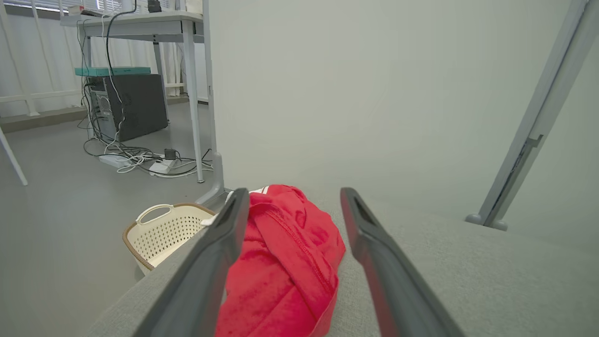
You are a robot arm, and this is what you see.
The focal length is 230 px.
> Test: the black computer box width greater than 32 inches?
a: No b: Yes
a
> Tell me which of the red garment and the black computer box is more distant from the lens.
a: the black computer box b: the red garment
a
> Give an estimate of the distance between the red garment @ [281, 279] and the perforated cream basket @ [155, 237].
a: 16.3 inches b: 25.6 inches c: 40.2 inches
b
